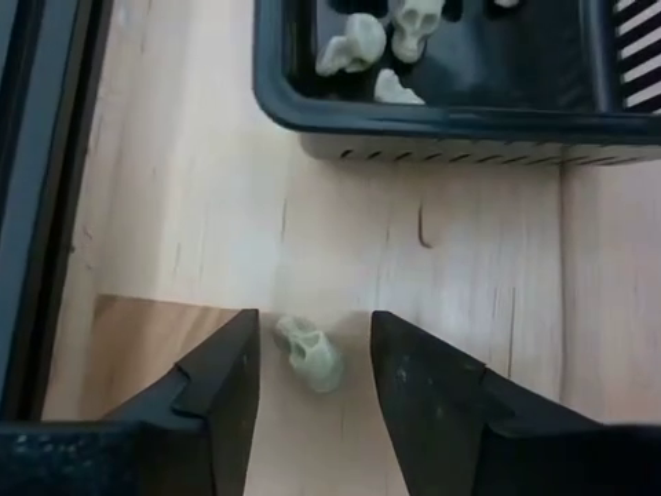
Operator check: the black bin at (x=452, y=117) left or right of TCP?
Right.
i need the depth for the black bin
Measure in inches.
2.6 inches.
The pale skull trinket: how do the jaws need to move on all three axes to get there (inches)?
0.1 inches left; 0.2 inches down; 0.1 inches back.
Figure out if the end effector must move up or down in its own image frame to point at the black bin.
Up.
